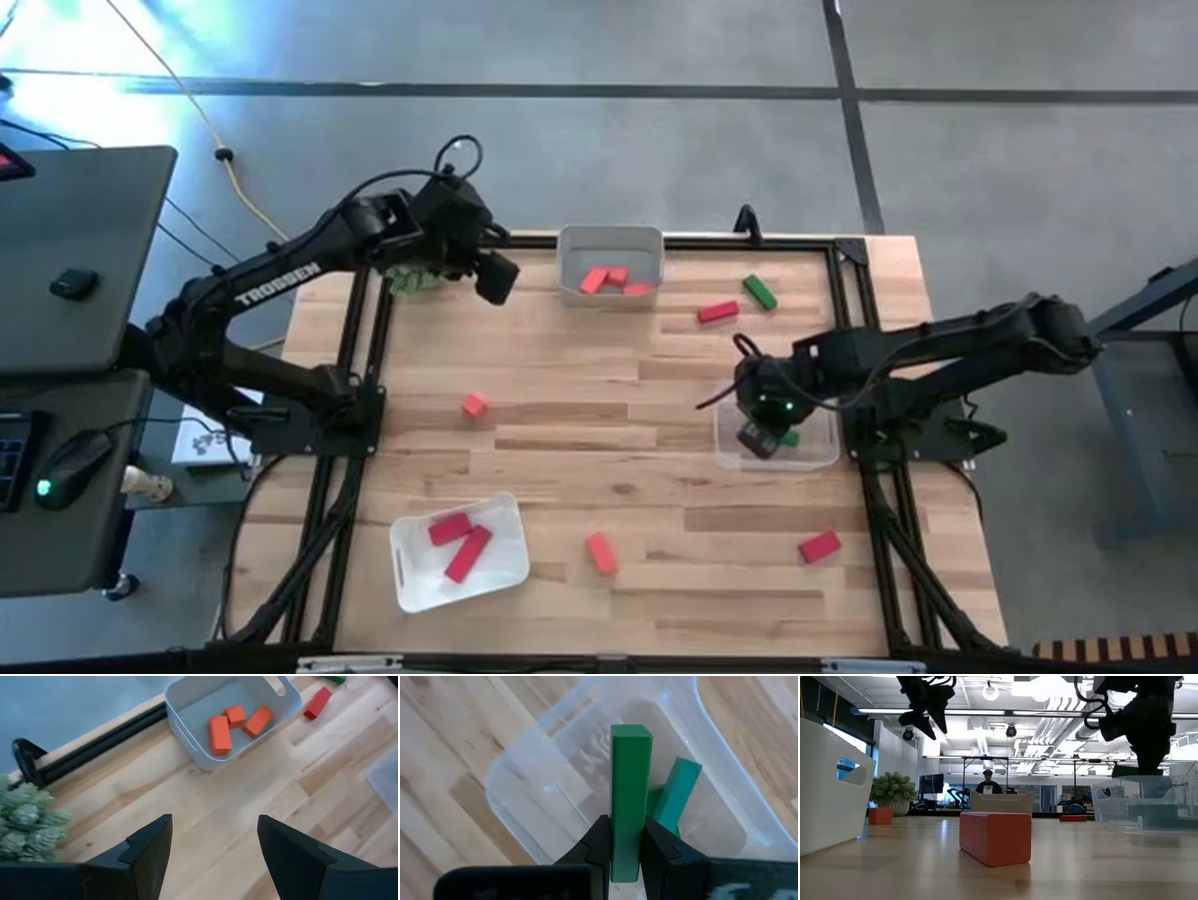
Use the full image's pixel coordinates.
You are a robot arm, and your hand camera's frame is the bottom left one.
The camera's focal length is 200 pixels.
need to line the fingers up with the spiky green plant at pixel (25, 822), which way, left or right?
left
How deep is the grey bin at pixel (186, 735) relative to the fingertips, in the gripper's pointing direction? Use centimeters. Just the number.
21.4
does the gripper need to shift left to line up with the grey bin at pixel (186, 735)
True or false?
True
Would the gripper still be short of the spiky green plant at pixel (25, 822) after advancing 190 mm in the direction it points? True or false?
False
